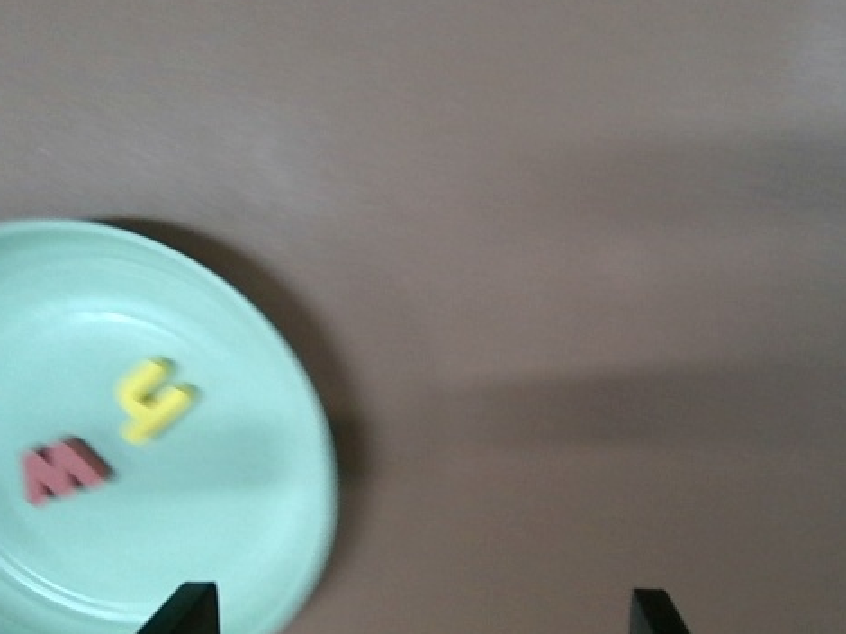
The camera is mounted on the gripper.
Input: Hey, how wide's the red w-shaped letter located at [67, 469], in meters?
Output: 0.023 m
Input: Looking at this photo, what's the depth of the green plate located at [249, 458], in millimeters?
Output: 295 mm
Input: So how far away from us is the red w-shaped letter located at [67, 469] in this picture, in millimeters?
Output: 294 mm
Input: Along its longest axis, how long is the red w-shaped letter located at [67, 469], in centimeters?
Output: 3.4 cm
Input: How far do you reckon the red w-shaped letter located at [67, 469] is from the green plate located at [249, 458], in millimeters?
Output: 78 mm
